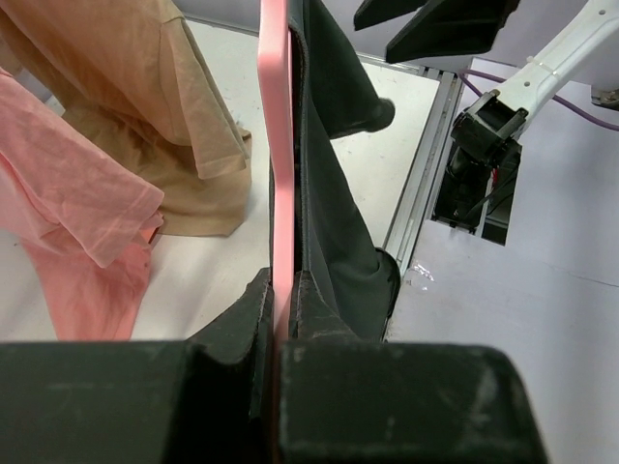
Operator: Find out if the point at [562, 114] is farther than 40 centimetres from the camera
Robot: Yes.
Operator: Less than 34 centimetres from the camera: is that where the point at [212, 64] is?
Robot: No.
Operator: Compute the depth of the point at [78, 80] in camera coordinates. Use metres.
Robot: 0.594 metres.
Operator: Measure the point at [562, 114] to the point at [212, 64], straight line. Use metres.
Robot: 0.673 metres.
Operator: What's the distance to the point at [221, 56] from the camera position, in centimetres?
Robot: 78.2 centimetres.
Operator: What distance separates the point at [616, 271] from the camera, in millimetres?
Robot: 549 millimetres.
